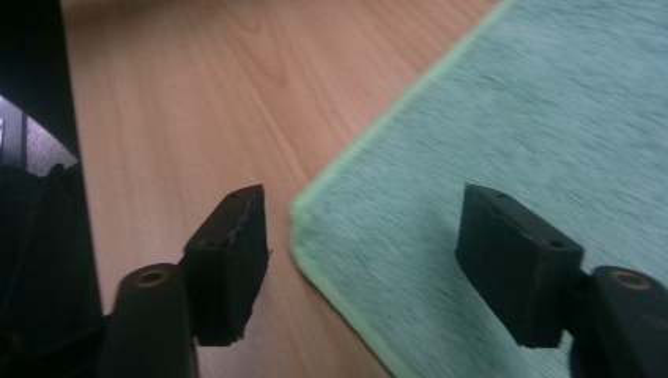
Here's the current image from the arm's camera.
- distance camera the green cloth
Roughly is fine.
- 14 centimetres
